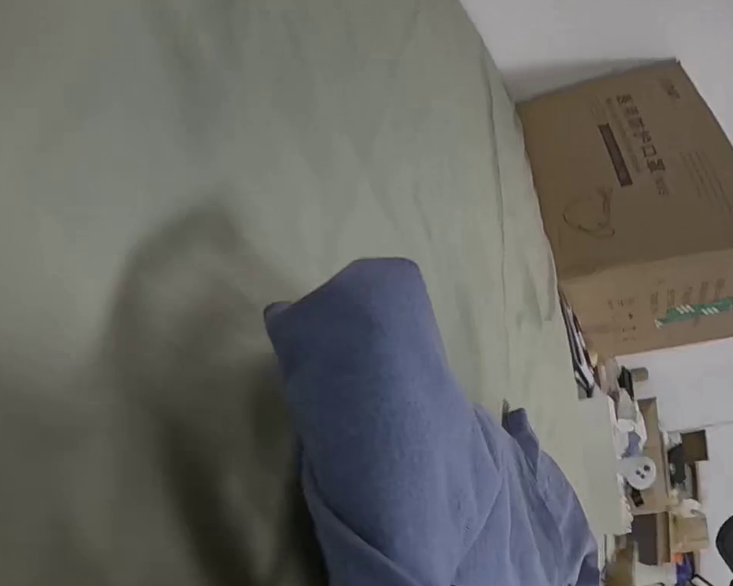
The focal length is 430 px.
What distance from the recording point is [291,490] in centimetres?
13.4

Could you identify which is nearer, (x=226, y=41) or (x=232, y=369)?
(x=232, y=369)

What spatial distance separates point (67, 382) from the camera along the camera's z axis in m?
0.088

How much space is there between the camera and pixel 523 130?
109.4cm

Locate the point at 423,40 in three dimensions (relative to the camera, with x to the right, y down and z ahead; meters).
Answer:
(0.055, -0.289, 0.445)

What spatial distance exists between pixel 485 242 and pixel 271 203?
0.288m

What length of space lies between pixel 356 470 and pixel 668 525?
95.11 inches

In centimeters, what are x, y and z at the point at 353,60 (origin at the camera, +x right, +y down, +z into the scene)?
(-1.1, -15.7, 27.0)

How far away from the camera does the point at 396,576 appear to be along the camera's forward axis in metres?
0.072

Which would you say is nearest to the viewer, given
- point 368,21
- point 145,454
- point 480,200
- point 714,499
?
point 145,454

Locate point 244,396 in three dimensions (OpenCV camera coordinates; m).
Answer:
(-0.039, 0.031, 0.131)

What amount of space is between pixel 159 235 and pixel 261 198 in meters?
0.050

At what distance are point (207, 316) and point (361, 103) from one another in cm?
18.7

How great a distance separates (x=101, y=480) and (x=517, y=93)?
130.9cm

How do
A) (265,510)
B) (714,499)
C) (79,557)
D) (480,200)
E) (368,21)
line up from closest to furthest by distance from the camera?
(79,557), (265,510), (368,21), (480,200), (714,499)

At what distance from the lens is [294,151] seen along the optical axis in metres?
0.191

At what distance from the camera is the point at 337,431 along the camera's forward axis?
0.295 ft

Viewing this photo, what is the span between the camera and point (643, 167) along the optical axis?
2.790ft

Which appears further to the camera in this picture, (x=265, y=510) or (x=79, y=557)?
(x=265, y=510)

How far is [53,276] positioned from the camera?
0.303ft

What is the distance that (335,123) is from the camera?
0.227m

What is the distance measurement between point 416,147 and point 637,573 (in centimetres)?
193.3
